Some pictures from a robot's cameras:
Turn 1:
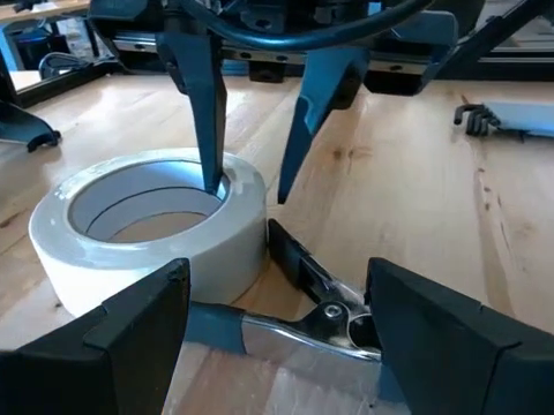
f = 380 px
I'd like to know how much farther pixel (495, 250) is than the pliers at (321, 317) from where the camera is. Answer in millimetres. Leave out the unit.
60

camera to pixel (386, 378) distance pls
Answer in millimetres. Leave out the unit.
125

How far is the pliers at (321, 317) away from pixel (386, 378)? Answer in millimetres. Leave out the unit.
28

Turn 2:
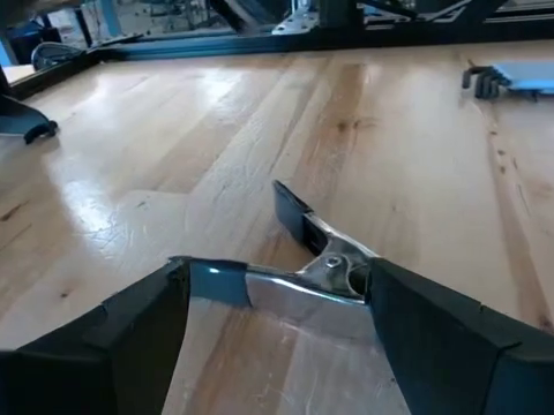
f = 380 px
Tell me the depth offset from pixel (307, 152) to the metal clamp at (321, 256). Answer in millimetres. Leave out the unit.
-115

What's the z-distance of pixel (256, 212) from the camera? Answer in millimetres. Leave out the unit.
209

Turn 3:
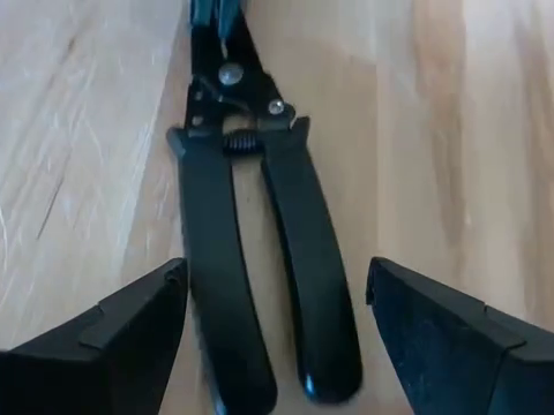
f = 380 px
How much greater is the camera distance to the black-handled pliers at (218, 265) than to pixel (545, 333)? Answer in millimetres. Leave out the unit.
46

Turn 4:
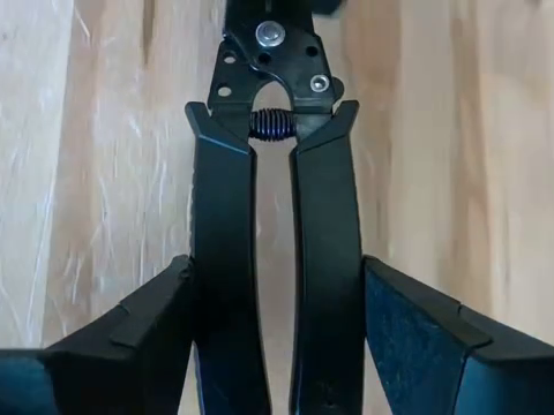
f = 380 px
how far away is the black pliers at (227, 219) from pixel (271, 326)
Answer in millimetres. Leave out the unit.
55

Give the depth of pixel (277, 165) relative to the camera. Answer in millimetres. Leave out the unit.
142

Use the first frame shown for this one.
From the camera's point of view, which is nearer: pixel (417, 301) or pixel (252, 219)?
pixel (417, 301)

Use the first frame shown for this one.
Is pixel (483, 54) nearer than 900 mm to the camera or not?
yes

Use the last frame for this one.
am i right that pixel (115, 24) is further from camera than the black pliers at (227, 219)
yes

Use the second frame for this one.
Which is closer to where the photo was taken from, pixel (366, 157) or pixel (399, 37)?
pixel (366, 157)

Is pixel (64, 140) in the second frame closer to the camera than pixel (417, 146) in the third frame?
no

